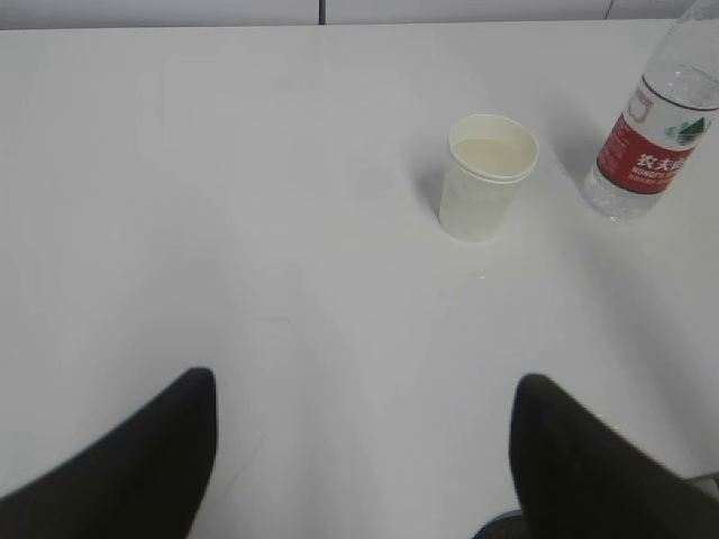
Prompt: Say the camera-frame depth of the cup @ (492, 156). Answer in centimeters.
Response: Roughly 43.0cm.

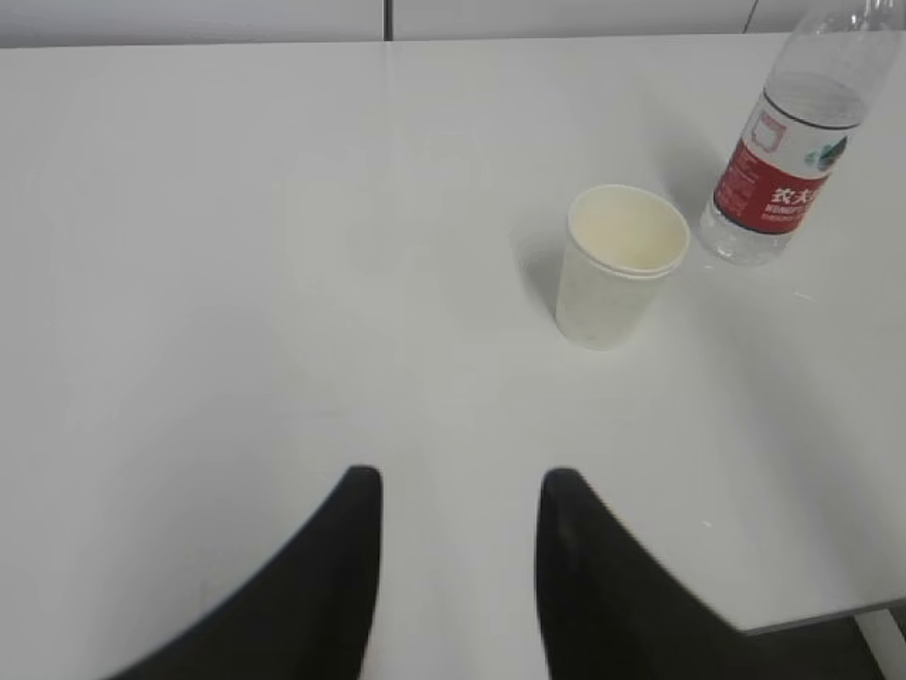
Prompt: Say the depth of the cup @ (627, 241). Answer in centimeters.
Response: Roughly 41.5cm.

